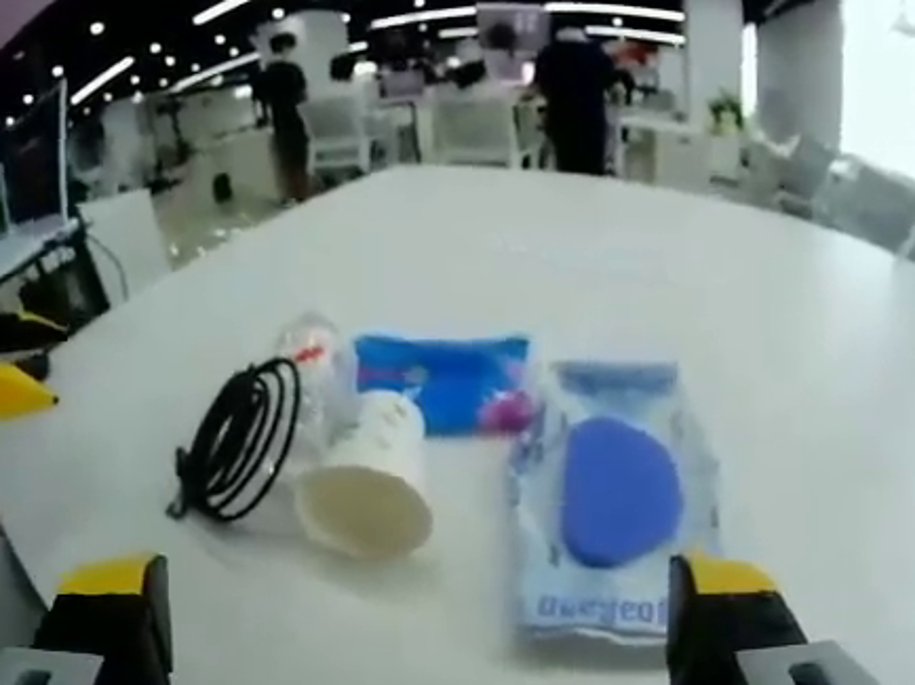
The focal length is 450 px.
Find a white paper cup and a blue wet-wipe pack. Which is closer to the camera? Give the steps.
White paper cup: pixel (359, 502), depth ≈ 20.9 cm
Blue wet-wipe pack: pixel (612, 468), depth ≈ 24.6 cm
Depths: 20.9 < 24.6
Closer to the camera: white paper cup
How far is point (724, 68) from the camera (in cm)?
326.7
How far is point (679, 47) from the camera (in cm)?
349.1
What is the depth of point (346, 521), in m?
0.216
